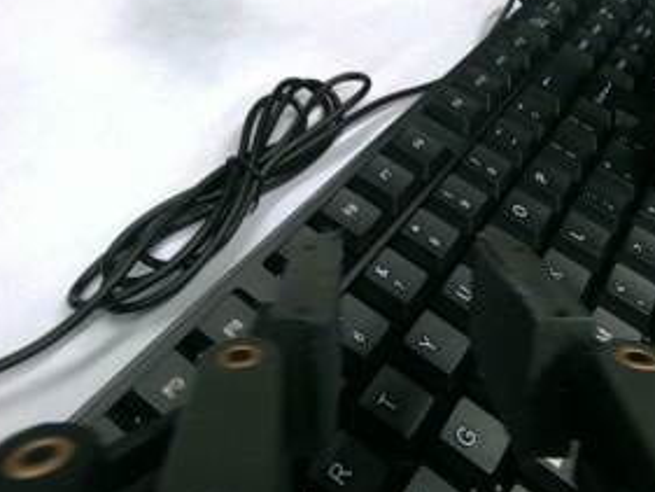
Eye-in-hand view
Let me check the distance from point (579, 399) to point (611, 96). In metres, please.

approx. 0.173 meters

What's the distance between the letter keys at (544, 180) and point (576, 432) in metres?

approx. 0.115 meters

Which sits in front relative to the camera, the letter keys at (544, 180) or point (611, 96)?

the letter keys at (544, 180)

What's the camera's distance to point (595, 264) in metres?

approx. 0.147 meters

